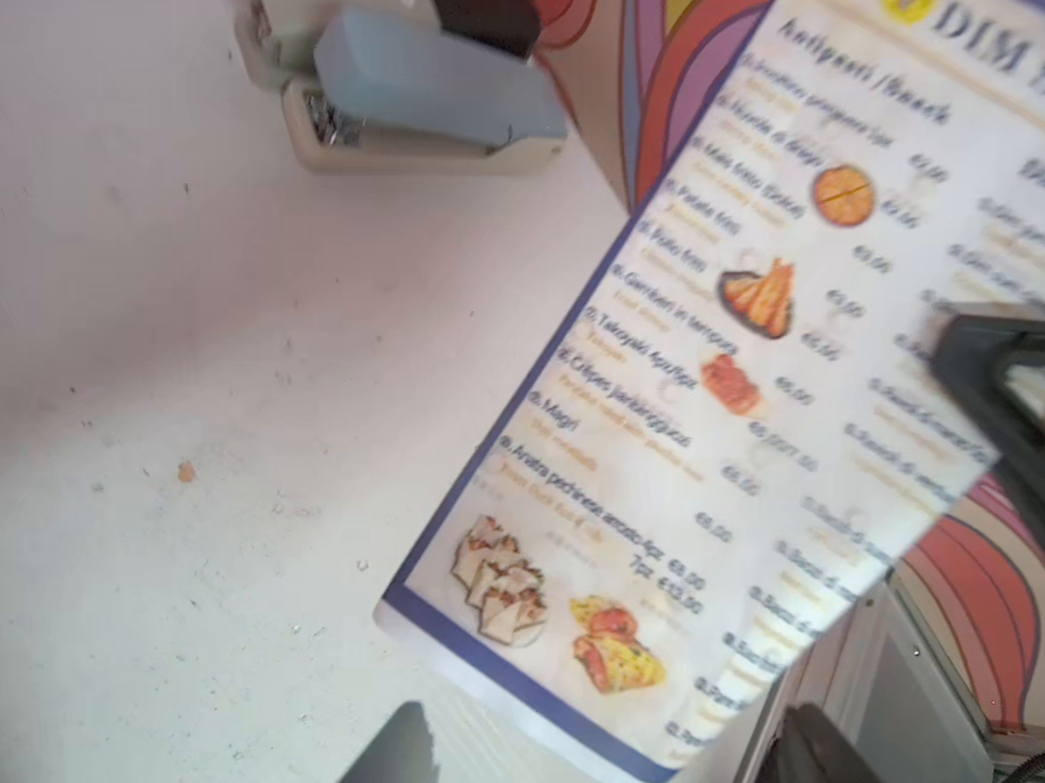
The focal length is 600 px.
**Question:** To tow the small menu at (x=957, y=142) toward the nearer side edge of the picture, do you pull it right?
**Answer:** yes

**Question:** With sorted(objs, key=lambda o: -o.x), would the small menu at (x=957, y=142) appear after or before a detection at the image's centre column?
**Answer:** before

